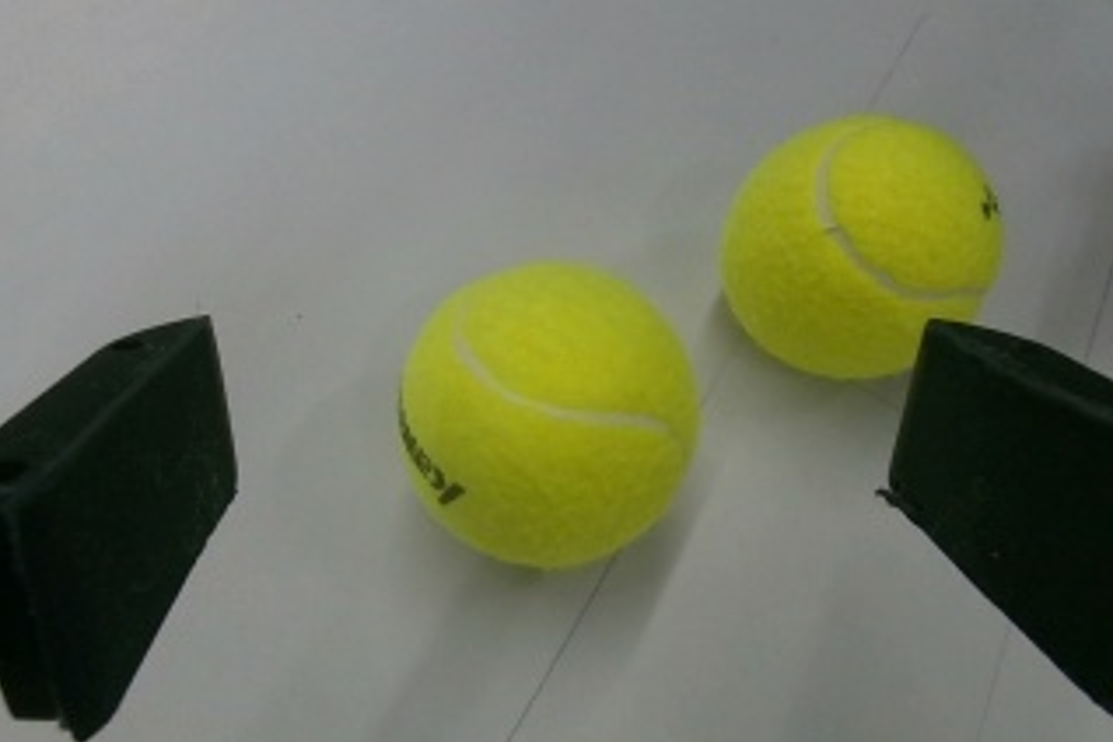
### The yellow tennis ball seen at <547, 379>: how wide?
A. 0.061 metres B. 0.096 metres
A

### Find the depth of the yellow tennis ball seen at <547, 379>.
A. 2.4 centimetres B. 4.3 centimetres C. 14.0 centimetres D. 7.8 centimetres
C

